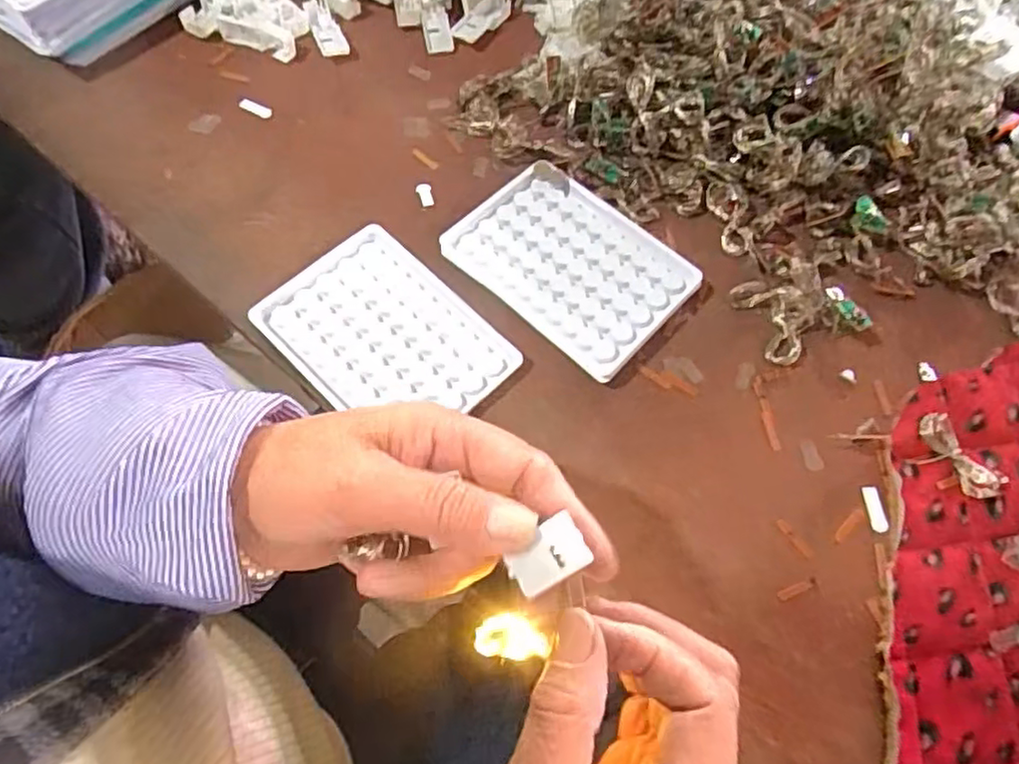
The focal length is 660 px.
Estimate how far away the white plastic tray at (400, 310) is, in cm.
37.8
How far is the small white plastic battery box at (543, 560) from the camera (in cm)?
22.7
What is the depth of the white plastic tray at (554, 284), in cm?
39.8
